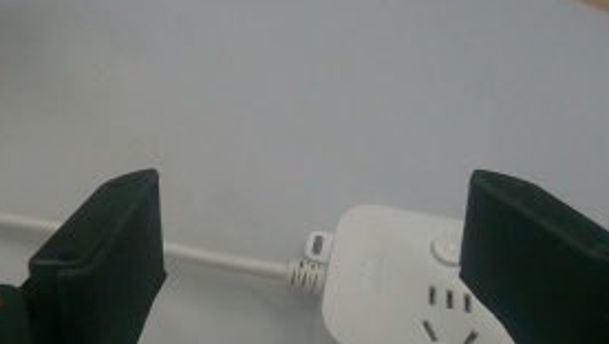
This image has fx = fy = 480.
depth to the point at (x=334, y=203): 24.7 centimeters
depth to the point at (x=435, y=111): 30.3 centimeters
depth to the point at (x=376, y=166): 26.7 centimeters
